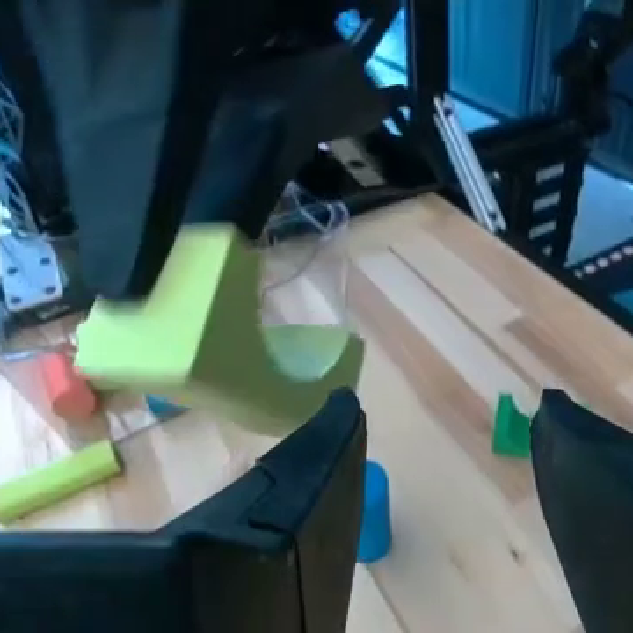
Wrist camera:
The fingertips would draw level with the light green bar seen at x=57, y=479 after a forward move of 21.2 centimeters.
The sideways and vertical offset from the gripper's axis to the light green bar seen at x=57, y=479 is 22.9 centimeters left and 16.5 centimeters down.
